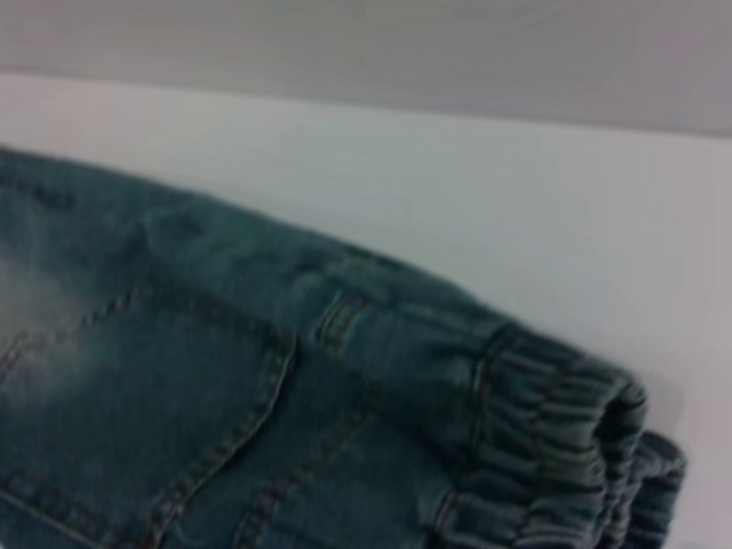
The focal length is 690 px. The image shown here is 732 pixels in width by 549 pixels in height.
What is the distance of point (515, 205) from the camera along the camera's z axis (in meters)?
0.342

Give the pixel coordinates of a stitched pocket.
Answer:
[173,412]

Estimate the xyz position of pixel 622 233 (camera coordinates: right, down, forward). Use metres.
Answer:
(0.113, -0.019, 0.318)

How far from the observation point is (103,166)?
442 mm

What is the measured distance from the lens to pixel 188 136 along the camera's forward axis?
1.432 ft

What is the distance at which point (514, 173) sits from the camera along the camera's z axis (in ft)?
1.156

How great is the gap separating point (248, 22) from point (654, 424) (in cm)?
29.0

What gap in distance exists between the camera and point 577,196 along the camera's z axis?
13.19 inches

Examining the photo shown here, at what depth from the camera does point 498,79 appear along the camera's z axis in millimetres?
360

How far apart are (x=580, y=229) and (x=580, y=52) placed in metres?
0.083

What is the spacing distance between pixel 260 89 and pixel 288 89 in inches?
0.86

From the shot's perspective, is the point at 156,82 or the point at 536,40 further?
the point at 156,82

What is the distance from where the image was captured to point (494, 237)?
33.5 cm

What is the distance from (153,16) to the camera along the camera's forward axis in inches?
16.16

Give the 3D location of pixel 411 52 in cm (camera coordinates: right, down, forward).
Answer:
(1.9, -11.7, 36.3)

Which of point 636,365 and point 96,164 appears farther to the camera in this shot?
point 96,164

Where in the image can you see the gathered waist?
(549, 429)

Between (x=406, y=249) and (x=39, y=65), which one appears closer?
(x=406, y=249)

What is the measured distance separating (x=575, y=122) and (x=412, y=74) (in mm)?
91
